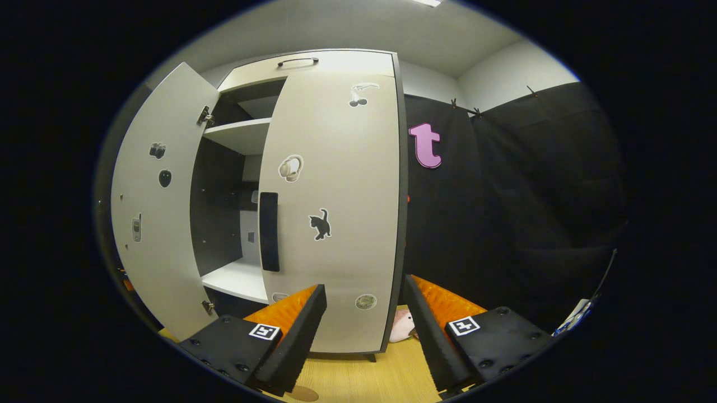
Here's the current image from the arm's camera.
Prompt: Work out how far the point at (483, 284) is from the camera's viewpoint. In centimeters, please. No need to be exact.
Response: Approx. 74 cm

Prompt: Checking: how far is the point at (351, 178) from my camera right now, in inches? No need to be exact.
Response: Approx. 11 in

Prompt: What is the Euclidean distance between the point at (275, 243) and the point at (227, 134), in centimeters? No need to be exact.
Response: Approx. 36 cm

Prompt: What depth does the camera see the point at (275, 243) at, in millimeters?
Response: Approx. 235 mm

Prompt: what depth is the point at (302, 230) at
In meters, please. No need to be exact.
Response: Approx. 0.27 m

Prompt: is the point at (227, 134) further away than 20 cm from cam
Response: Yes

